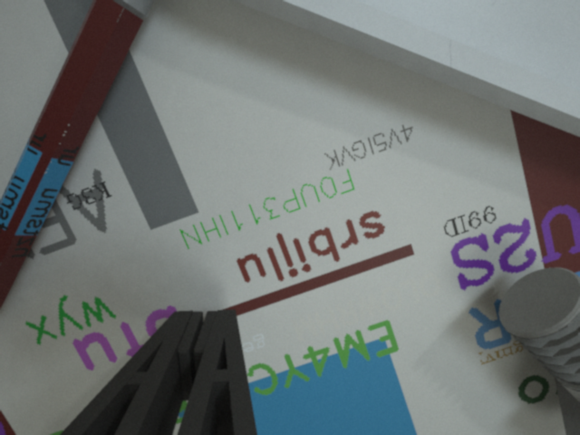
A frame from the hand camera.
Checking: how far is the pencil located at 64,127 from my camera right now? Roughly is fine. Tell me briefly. I'd estimate 3 inches.
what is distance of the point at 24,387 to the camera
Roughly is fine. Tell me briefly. It's about 4 inches away.
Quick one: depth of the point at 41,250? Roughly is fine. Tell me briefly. About 4 inches.
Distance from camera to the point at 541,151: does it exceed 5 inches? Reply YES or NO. NO
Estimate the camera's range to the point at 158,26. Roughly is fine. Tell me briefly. 4 inches, roughly.
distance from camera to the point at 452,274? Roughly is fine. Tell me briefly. Looks like 4 inches.
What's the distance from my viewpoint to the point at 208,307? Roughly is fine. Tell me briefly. Somewhere near 4 inches.
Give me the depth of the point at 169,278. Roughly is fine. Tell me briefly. Estimated at 4 inches.
